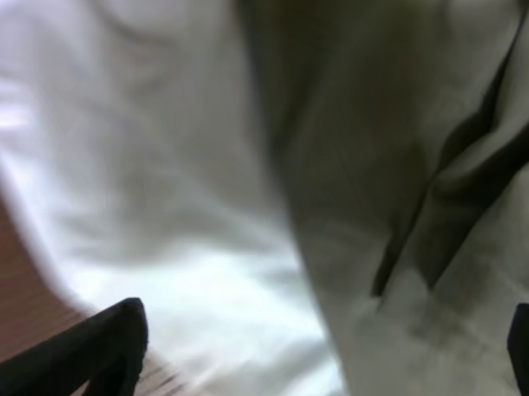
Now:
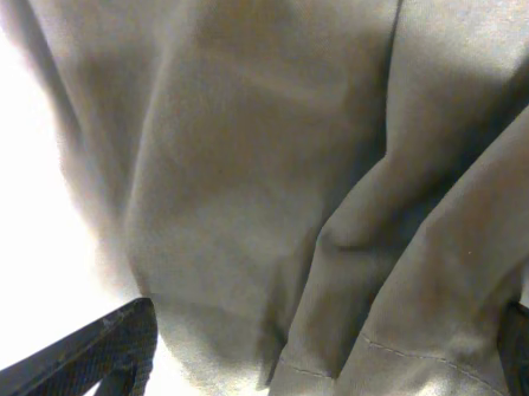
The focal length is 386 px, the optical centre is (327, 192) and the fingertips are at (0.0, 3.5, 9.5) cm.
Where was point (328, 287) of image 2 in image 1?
[435, 224]
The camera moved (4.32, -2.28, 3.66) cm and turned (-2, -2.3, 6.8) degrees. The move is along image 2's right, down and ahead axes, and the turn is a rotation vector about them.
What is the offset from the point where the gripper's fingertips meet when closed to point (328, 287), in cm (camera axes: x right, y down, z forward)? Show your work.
Match in image 1: (435, 224)
Lens distortion: small
Without the rotation = (435, 224) rotated by (2, 2.3, -6.8) degrees = (454, 197)
Shift in x = 454 - 328 = 126 px
Pixels from centre = 454 - 327 = 127 px
Depth = (focal length · move right - pixels from centre · move ahead) / shift = (386 · 4.32 - 127 · 3.66) / 126 = (1667.52 - 464.82) / 126 = 1202.7 / 126 = 9.5 cm
Right of the camera = (x - centre x) · depth / focal length = (328 - 327) · 9.5 / 386 = 0.0 cm
Down from the camera = (y - centre y) · depth / focal length = (287 - 192) · 9.5 / 386 = 2.3 cm
Offset = (right, down, depth) - fingertips = (0.0, 2.3, 9.5) - (0.0, 3.5, 9.5) = (0.0, -1.2, 0.0) cm
Between the fingers? yes
